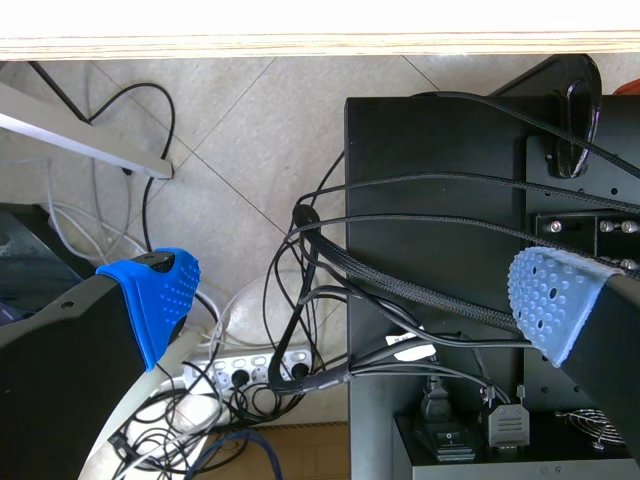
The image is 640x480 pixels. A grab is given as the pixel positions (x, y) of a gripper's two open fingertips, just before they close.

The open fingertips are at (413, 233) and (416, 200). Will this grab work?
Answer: Yes

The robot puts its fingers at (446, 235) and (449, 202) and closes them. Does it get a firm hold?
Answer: Yes

